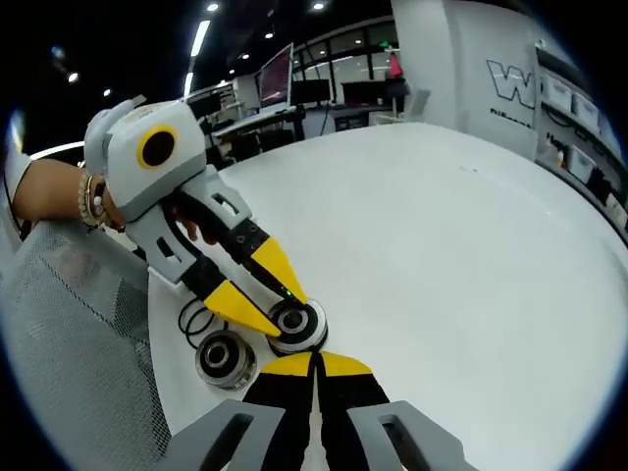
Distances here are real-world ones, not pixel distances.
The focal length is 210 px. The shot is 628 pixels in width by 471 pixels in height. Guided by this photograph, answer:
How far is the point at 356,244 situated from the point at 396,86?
94.82 inches

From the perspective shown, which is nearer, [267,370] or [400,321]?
[267,370]

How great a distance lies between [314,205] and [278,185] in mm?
105

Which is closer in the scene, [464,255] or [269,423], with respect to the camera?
[269,423]

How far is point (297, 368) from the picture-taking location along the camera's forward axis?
0.080 meters

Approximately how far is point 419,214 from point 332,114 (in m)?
1.974

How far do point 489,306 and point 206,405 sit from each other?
231mm

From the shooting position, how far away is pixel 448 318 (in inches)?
5.02

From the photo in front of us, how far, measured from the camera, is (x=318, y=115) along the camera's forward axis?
5.616 ft

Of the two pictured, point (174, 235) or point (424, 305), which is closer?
point (174, 235)

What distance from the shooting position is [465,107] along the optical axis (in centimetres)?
124.5

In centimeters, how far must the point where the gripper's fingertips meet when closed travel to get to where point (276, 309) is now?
3.9

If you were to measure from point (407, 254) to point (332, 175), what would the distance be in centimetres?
21.6

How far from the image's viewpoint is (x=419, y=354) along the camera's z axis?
0.372 feet

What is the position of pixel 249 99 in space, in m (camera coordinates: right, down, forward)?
(-1.722, -3.855, 4.138)

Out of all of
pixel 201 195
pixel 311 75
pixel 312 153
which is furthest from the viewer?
pixel 311 75

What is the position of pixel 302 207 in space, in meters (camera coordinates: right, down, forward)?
(-0.018, -0.055, 0.270)

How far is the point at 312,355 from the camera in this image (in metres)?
0.097

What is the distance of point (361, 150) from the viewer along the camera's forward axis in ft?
1.470

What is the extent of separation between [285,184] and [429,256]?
0.254 meters

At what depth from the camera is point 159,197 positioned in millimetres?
109

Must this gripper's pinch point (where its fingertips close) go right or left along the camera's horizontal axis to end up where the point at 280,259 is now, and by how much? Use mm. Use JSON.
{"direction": "left", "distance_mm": 28}

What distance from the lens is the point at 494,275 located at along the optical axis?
14.5cm

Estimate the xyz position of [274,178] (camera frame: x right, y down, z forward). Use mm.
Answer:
(-79, -133, 369)

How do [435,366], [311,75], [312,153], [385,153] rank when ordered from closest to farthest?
[435,366] → [385,153] → [312,153] → [311,75]

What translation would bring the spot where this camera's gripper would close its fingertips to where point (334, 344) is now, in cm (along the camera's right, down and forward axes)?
(0.8, 0.3, 0.5)

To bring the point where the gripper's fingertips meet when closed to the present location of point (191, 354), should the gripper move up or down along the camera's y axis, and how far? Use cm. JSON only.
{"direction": "down", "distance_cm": 2.4}
